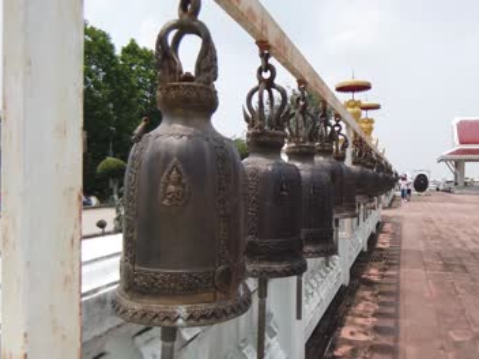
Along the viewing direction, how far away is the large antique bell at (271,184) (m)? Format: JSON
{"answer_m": 1.93}

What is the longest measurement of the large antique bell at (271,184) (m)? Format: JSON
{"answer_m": 0.89}

